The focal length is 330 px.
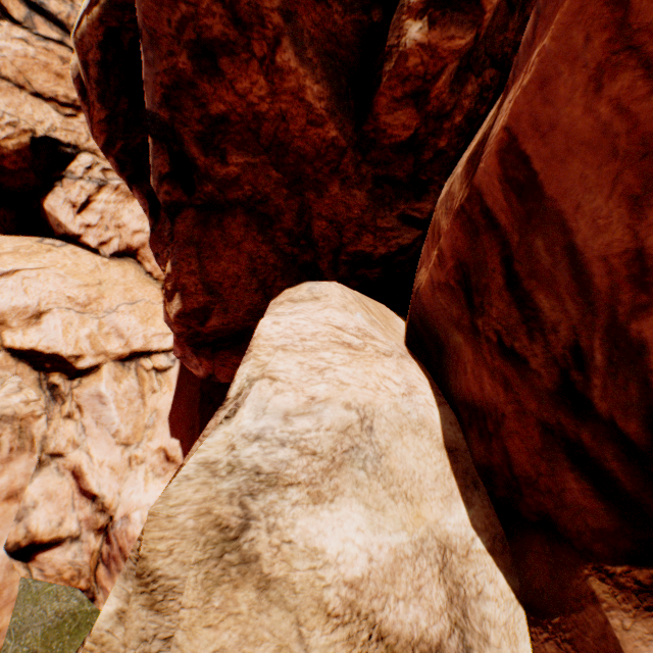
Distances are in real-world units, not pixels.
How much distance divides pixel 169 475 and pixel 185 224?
8169mm

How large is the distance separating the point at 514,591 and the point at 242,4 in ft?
22.8

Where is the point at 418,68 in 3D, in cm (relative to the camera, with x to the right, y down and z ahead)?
(125, -349, 442)

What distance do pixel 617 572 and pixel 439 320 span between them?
2.55 metres

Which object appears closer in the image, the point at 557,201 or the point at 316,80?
the point at 557,201

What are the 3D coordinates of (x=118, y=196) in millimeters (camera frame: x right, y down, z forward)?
(-11189, -7010, 17594)

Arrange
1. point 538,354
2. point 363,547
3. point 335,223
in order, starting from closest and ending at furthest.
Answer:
point 363,547, point 538,354, point 335,223

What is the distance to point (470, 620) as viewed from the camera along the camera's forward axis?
8.68 feet

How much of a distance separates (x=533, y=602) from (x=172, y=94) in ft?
23.3

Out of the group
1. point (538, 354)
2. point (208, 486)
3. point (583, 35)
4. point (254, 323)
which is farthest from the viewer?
point (254, 323)

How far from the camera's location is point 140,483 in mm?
10672

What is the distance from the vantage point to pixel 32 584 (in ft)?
34.3

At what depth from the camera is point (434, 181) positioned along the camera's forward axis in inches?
233

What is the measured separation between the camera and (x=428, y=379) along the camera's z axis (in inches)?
167

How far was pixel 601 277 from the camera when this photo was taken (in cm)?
219

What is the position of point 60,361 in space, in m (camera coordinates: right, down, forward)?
(-10.87, 1.44, 13.35)

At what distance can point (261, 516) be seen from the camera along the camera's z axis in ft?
7.48

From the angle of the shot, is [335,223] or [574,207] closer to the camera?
[574,207]

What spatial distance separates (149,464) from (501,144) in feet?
41.8

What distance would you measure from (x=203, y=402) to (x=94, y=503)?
4668mm

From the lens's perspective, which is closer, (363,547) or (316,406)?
(363,547)

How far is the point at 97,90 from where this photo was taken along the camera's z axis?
6836 mm

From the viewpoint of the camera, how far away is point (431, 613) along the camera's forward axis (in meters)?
2.44
